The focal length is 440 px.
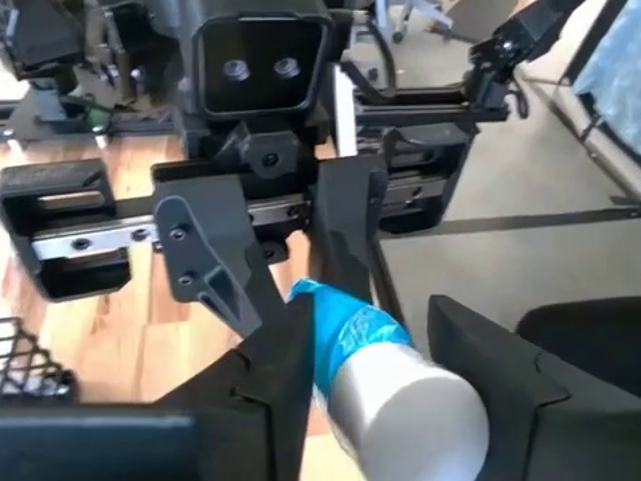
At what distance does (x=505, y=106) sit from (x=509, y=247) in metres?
1.14

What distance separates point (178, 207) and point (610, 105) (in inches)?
100.88

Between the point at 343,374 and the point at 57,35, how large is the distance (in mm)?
554

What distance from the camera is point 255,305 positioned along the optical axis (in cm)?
14.0

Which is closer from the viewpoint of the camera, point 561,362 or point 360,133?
point 561,362

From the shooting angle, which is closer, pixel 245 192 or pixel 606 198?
pixel 245 192

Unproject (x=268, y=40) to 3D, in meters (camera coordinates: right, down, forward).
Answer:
(-0.017, -0.067, 0.146)

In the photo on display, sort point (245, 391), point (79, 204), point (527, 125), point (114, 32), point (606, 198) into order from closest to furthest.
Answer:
point (245, 391), point (79, 204), point (114, 32), point (606, 198), point (527, 125)

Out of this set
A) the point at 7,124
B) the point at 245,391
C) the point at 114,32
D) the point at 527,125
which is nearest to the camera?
the point at 245,391

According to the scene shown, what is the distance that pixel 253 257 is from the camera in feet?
0.49

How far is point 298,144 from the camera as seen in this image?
0.585 feet

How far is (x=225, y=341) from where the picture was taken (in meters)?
0.40

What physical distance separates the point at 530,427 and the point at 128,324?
0.41 m

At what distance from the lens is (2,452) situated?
3.6 cm

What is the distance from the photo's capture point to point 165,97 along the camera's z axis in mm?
274

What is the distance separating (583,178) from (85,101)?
2129 mm

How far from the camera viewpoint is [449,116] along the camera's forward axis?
64.7 centimetres

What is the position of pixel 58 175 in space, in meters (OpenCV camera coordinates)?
(-0.087, -0.022, 0.146)

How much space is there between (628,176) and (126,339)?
2.34 metres

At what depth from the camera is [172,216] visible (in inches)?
5.91

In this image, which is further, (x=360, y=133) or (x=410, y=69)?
(x=410, y=69)

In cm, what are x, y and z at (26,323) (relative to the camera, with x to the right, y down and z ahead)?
(-26.9, 7.6, 39.9)

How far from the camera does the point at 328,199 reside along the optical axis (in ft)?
0.54
